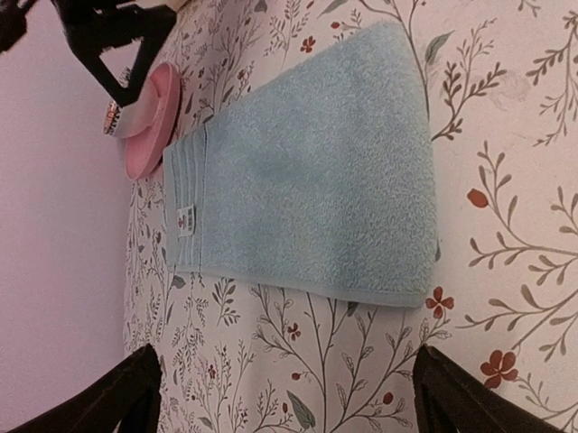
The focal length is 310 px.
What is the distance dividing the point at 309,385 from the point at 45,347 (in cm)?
53.0

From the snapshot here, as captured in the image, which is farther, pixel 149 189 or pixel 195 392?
pixel 149 189

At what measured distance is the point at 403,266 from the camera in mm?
147

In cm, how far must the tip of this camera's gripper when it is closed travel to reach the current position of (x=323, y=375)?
10.3

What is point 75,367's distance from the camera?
0.446m

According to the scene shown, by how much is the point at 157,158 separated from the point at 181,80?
12.9 cm

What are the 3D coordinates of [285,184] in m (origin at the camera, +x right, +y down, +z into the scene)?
(0.000, -0.019, 0.214)

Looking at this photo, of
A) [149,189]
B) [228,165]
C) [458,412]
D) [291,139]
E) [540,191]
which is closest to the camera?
[458,412]

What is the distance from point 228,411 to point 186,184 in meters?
0.244

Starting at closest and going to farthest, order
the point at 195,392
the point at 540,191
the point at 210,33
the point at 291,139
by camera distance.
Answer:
the point at 540,191
the point at 291,139
the point at 195,392
the point at 210,33

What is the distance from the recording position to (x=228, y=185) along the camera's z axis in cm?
26.8

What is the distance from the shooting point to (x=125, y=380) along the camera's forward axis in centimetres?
7.0

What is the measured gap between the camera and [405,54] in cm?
15.6

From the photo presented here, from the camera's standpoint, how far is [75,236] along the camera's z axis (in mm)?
469

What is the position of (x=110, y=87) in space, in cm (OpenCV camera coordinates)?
(-11.4, -8.1, 16.6)

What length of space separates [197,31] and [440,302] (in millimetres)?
490

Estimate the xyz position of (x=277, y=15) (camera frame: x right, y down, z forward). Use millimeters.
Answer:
(-9, -196, 265)

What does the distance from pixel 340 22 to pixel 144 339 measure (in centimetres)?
48.0

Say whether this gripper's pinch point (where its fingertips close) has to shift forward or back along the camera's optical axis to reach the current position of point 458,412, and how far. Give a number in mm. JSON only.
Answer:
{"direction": "back", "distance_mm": 32}

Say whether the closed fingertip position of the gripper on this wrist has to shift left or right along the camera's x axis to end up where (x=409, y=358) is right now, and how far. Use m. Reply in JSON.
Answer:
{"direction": "right", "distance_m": 0.064}

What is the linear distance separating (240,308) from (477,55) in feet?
0.811

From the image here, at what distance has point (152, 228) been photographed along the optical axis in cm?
42.0

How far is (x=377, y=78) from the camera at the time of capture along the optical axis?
163 mm

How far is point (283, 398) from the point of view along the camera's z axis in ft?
0.653

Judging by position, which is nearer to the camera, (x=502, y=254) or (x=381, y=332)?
(x=502, y=254)

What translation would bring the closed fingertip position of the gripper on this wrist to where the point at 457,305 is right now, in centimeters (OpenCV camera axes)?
(8.2, -0.7, 3.5)

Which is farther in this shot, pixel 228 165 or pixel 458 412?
pixel 228 165
